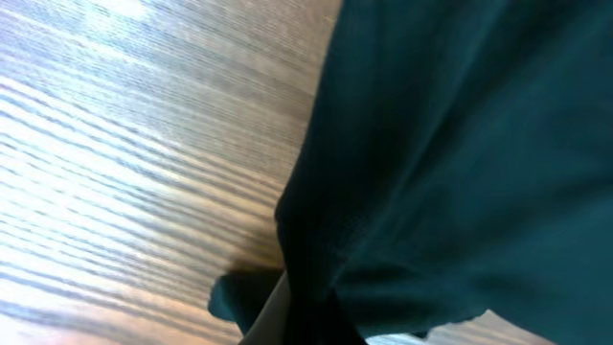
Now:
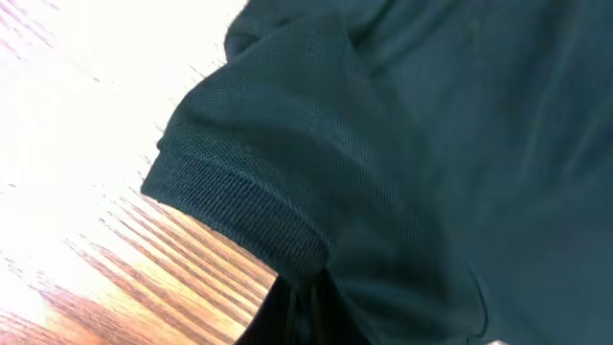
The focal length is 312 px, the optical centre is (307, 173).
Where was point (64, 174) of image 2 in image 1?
[155, 278]
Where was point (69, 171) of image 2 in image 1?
[158, 274]
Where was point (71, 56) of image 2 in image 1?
[131, 188]
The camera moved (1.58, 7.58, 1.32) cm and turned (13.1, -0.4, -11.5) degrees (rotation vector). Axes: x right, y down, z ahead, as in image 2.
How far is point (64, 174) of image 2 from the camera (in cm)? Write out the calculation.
Same point in image 1: (155, 278)
Lens distortion: small
Corrected for the turn = (155, 278) rotated by (-13.1, 0.4, 11.5) degrees = (116, 327)
Parallax in y = 327 - 174 = 153 px
Pixels from centre = 327 - 173 = 154 px
Depth = (focal length · move down - pixels from centre · move ahead) / parallax = (312 · 7.58 - 154 · 1.32) / 153 = (2364.96 - 203.28) / 153 = 2161.68 / 153 = 14.1 cm
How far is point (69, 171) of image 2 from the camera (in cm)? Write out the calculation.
Same point in image 1: (158, 274)
Lens distortion: small
Corrected for the turn = (158, 274) rotated by (-13.1, 0.4, 11.5) degrees = (120, 323)
Parallax in y = 323 - 171 = 152 px
Pixels from centre = 323 - 173 = 150 px
Depth = (focal length · move down - pixels from centre · move ahead) / parallax = (312 · 7.58 - 150 · 1.32) / 152 = (2364.96 - 198) / 152 = 2166.96 / 152 = 14.3 cm
